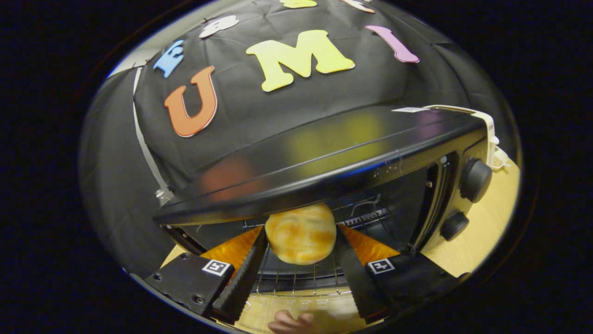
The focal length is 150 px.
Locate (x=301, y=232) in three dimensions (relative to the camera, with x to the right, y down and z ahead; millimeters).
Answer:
(1, 54, 112)

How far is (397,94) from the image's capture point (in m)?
0.401

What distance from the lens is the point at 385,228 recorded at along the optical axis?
17.7 cm

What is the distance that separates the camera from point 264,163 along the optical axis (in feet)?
0.368

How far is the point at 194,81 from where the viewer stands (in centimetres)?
42.6

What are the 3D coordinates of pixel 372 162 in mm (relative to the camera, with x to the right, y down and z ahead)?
(30, -5, 58)

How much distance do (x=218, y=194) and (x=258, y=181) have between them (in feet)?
0.104

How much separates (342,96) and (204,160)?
0.597 meters

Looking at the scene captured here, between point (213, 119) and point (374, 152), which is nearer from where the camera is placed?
point (374, 152)

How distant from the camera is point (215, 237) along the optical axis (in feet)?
0.541

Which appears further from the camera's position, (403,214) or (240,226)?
(240,226)

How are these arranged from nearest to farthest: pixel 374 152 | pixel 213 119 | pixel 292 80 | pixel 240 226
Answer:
pixel 374 152, pixel 240 226, pixel 292 80, pixel 213 119

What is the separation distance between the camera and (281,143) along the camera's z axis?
0.165 meters

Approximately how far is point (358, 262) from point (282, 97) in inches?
20.94

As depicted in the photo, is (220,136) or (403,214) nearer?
(403,214)

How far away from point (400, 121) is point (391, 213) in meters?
0.133

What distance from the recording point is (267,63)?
0.415 metres

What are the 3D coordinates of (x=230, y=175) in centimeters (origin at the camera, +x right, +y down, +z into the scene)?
(-5.9, 0.2, 11.9)

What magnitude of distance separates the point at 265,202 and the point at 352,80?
1.806 feet

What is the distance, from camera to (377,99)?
0.418 meters

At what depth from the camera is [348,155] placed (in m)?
0.070

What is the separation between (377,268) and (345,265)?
36 mm

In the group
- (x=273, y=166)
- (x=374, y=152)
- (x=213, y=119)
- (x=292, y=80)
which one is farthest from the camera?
(x=213, y=119)
